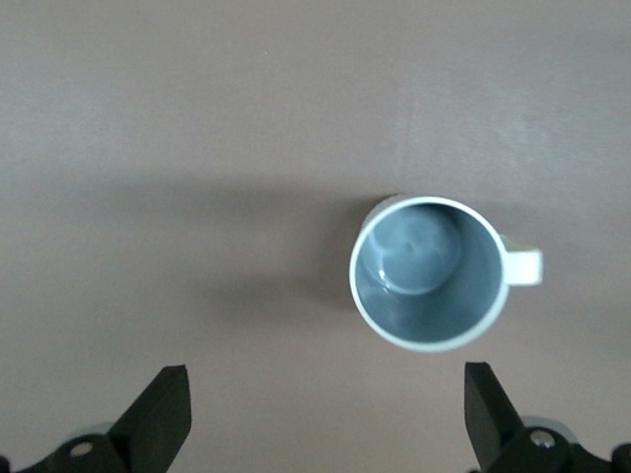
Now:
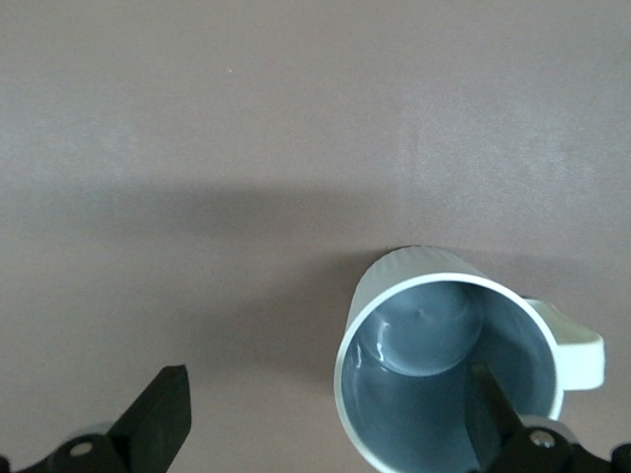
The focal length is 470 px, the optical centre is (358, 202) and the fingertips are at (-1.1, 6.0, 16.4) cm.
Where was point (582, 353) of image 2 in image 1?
[524, 259]
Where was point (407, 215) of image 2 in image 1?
[403, 169]
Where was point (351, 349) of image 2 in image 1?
[358, 265]
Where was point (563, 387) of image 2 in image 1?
[508, 282]
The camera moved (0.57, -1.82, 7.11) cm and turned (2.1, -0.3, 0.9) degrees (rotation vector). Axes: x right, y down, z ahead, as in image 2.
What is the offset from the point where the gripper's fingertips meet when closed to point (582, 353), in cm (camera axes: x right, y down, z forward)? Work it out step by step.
Match in image 1: (524, 259)
Lens distortion: small
Corrected for the turn = (524, 259) rotated by (-2.1, 0.3, -0.9) degrees = (529, 274)
Parallax in y = 274 - 353 = -79 px
Pixels from centre = 274 - 202 = 72 px
Depth = (focal length · move down - pixels from centre · move ahead) / parallax = (470 · (-1.82) - 72 · 7.11) / (-79) = (-855.4 - 511.92) / (-79) = -1367.32 / (-79) = 17.3 cm
Right of the camera = (x - centre x) · depth / focal length = (582 - 358) · 17.3 / 470 = 8.2 cm
Down from the camera = (y - centre y) · depth / focal length = (353 - 202) · 17.3 / 470 = 5.6 cm
Offset = (right, down, depth) - fingertips = (8.2, 5.6, 17.3) - (-1.1, 6.0, 16.4) = (9.3, -0.4, 0.9) cm
Between the fingers? no
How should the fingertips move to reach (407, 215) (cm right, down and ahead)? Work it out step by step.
Match in image 1: (403, 169)
Lens distortion: small
Corrected for the turn = (403, 169) rotated by (-2.1, 0.3, -0.9) degrees = (405, 186)
Parallax in y = 186 - 215 = -29 px
Pixels from centre = 186 - 202 = -16 px
Depth = (focal length · move down - pixels from centre · move ahead) / parallax = (470 · (-1.82) - (-16) · 7.11) / (-29) = (-855.4 - (-113.76)) / (-29) = -741.64 / (-29) = 25.6 cm
Right of the camera = (x - centre x) · depth / focal length = (407 - 358) · 25.6 / 470 = 2.7 cm
Down from the camera = (y - centre y) · depth / focal length = (215 - 202) · 25.6 / 470 = 0.7 cm
Offset = (right, down, depth) - fingertips = (2.7, 0.7, 25.6) - (-1.1, 6.0, 16.4) = (3.8, -5.3, 9.2) cm
Between the fingers? no
